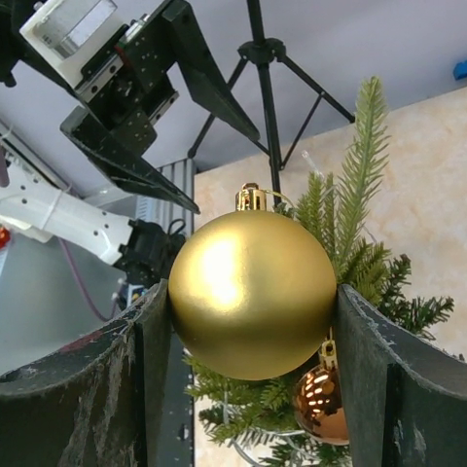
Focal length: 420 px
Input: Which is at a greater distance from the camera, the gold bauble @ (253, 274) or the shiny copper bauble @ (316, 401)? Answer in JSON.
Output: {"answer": "shiny copper bauble"}
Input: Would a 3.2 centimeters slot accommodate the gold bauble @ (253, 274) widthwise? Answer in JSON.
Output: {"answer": false}
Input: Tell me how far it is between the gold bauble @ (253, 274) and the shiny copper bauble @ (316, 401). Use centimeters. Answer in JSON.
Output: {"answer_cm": 11.8}
